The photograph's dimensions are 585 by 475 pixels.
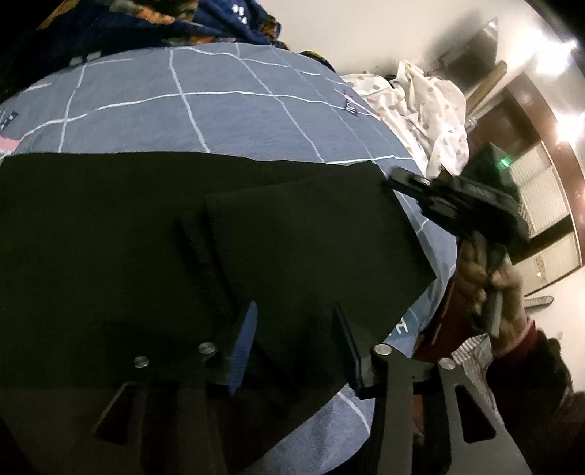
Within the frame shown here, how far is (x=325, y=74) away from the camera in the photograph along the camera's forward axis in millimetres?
428

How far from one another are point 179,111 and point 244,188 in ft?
0.372

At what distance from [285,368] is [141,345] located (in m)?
0.080

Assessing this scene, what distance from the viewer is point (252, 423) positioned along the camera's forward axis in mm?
94

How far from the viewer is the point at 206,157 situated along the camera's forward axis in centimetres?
14.0

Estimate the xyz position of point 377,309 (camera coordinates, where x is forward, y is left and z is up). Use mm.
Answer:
(171, -69, -51)

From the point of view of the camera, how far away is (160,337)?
9.1 cm

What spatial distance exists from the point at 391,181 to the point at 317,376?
0.199 meters

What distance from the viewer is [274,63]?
12.39 inches

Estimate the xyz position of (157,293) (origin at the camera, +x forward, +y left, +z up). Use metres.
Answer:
(0.099, 0.069, -0.024)

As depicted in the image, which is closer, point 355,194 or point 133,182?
point 133,182

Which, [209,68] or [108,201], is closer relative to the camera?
[108,201]

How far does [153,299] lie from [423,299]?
10.47 inches

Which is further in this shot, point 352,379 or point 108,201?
point 108,201

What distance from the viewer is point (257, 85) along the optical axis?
0.245 m

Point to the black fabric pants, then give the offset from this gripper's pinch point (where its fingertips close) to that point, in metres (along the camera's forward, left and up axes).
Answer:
(146, 255), offset (-0.029, 0.078, 0.030)

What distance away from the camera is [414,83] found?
0.699 m

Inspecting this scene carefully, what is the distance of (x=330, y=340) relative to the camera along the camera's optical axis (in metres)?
0.138
